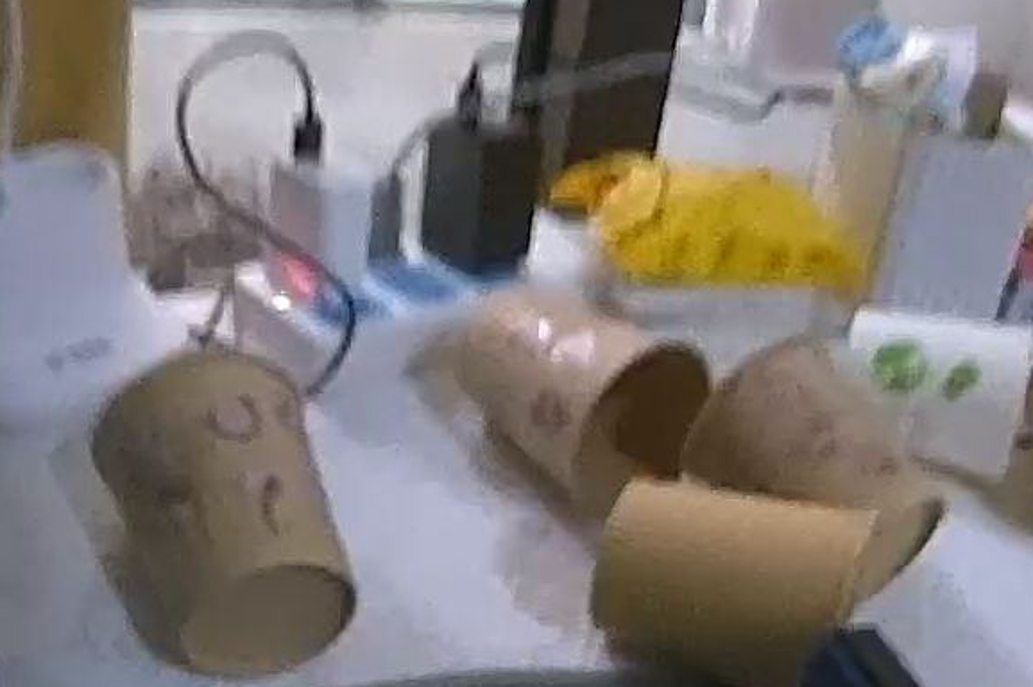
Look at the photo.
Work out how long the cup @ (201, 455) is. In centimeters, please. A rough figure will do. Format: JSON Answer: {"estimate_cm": 10}
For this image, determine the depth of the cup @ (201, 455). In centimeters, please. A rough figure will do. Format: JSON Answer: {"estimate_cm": 31}
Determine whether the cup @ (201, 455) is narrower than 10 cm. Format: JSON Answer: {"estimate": true}
